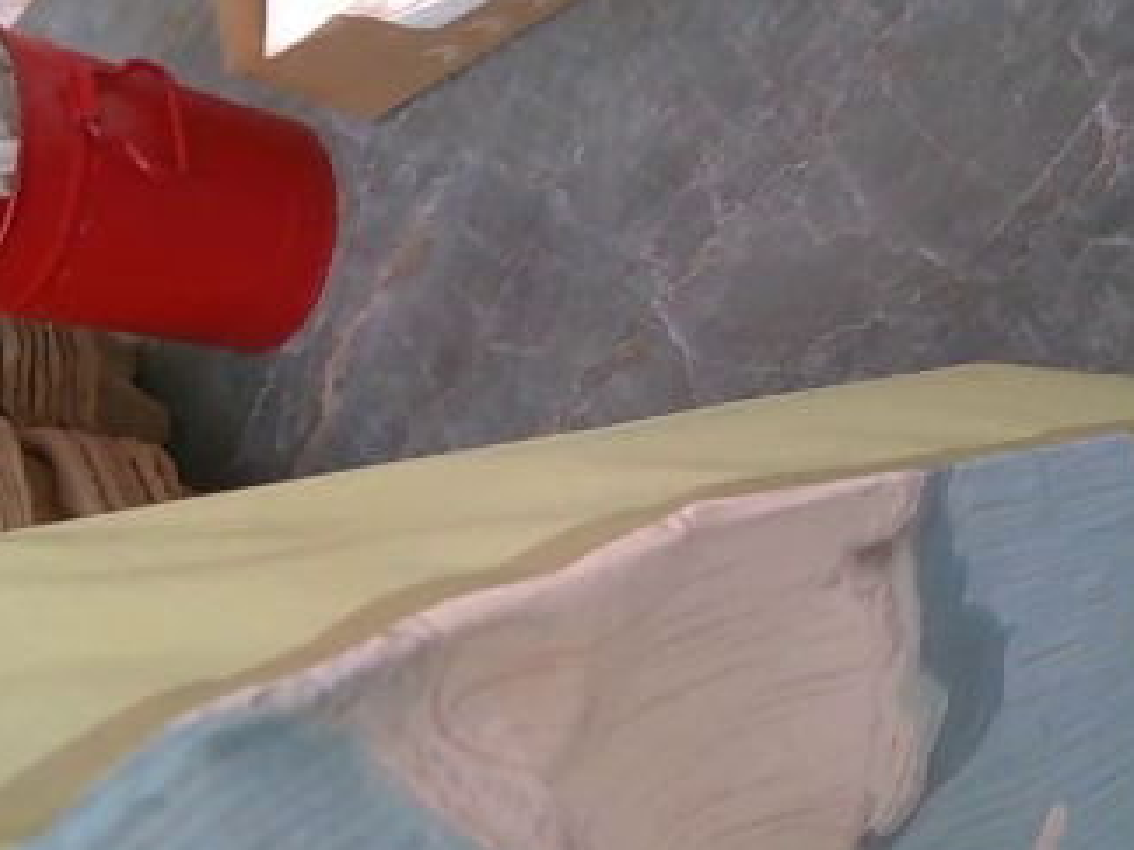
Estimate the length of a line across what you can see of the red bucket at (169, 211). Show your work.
Real span ≈ 8.7 cm
Opposite edges: (98, 327), (131, 63)
Span in the image = √((131 - 98)² + (327 - 63)²) = 266 px
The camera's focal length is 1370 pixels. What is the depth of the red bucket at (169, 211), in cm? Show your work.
Depth = focal length × real span / span in the image = 1370 × 8.7 / 266 = 44.8 cm
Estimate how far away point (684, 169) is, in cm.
40.2
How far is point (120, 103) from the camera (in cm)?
43.1
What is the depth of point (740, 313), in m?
0.39
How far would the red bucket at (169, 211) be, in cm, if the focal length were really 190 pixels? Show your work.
Depth = focal length × real span / span in the image = 190 × 8.7 / 266 = 6.2 cm
